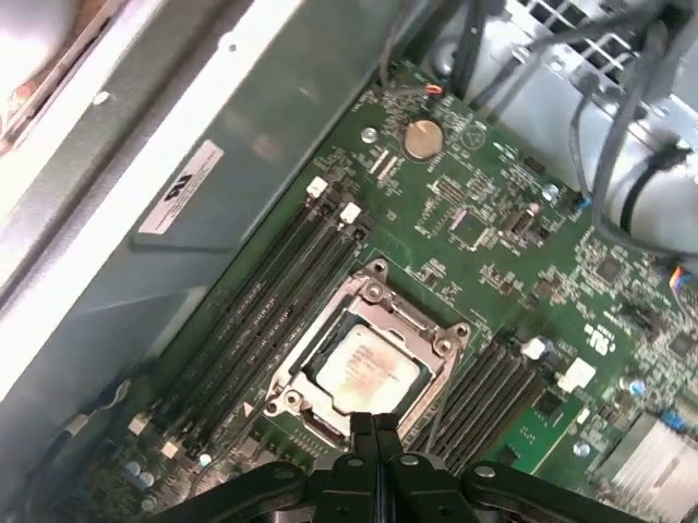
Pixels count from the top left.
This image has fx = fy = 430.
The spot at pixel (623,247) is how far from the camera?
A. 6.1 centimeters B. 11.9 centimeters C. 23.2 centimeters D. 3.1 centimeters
C. 23.2 centimeters
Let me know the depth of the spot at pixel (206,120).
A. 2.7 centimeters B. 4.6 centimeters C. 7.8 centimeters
C. 7.8 centimeters
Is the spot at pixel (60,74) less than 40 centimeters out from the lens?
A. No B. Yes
B. Yes
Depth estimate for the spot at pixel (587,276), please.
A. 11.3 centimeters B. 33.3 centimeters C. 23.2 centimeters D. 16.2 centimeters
C. 23.2 centimeters
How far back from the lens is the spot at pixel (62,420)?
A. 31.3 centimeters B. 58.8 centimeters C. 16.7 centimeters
C. 16.7 centimeters
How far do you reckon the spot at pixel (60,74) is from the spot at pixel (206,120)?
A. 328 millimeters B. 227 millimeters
B. 227 millimeters
